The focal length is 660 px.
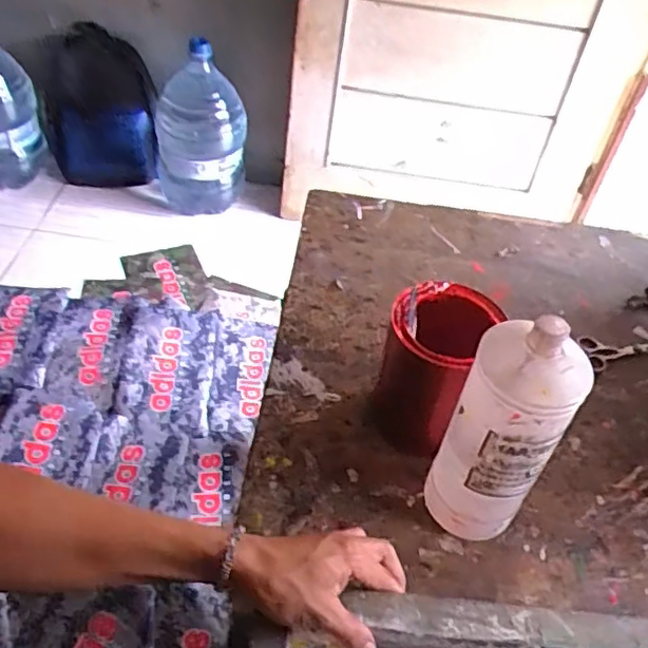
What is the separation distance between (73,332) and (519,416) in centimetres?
122.1

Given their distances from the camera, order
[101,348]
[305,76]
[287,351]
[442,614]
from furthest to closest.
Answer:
[305,76], [101,348], [287,351], [442,614]

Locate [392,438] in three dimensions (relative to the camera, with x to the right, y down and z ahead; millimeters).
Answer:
(67, 114, 659)

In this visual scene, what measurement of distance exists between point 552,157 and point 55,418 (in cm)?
139.1

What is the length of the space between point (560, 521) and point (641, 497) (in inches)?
3.78

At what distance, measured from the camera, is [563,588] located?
57.7 cm

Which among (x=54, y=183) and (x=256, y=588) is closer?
(x=256, y=588)

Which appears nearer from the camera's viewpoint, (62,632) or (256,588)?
(256,588)

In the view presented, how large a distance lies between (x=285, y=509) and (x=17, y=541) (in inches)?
9.73

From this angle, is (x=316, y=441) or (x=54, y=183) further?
(x=54, y=183)

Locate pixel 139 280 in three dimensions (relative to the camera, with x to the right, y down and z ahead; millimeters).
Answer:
(-463, -110, 1670)

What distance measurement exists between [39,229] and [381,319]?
4.066 feet

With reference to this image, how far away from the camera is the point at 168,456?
1309 millimetres

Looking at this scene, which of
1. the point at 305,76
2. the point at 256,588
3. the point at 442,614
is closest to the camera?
the point at 256,588

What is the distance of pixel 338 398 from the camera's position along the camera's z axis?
0.702 metres

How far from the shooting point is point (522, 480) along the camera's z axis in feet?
1.739

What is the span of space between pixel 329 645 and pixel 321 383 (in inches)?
10.81

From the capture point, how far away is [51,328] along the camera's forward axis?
147.5 cm

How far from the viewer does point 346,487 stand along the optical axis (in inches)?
24.76

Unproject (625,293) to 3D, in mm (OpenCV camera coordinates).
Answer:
(397, -40, 876)

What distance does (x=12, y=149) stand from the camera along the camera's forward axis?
5.743 feet

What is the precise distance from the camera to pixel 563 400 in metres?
0.463

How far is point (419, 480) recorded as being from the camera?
0.633 m
